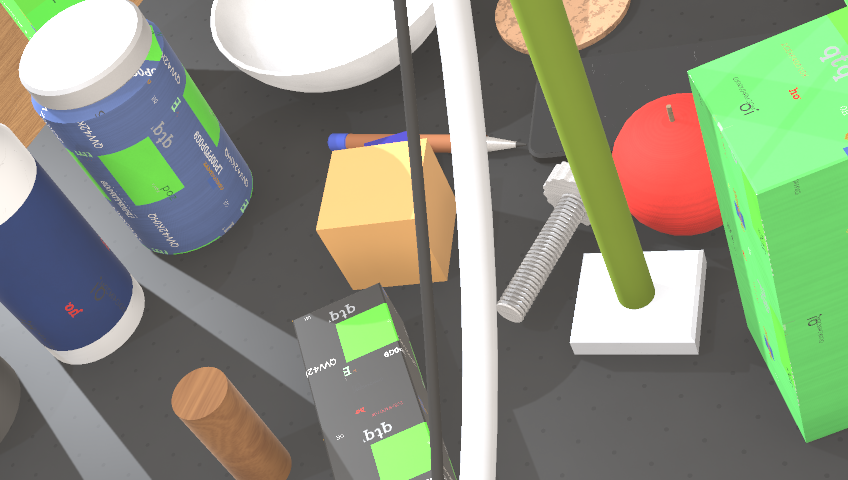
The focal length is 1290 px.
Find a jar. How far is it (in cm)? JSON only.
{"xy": [136, 124], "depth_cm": 70.0}
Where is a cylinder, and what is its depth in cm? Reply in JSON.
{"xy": [229, 426], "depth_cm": 61.4}
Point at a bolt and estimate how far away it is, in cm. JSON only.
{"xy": [545, 244], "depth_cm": 66.7}
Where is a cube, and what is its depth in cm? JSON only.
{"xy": [384, 215], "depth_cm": 67.4}
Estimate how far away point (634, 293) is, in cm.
62.8
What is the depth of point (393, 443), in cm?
60.6
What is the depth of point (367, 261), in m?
0.701
